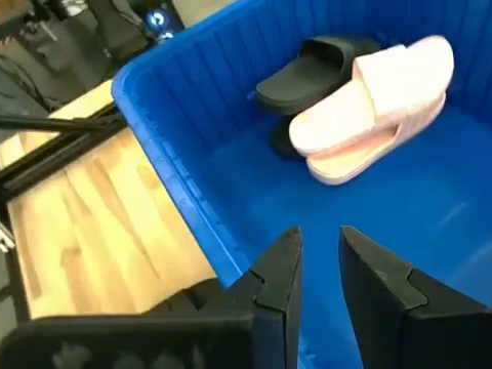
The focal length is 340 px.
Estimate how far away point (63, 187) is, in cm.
64.2
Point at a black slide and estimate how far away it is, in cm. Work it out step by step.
Location: (316, 73)
Edge pixels: (271, 110), (349, 40)
Apparent size = √((349 − 271)² + (110 − 40)²) = 105 px
Physical size ≈ 16.2 cm
Distance = focal length × physical size / apparent size = 340 × 16.2 / 105 = 52.5 cm
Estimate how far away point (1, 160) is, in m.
0.724
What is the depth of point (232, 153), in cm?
59.8
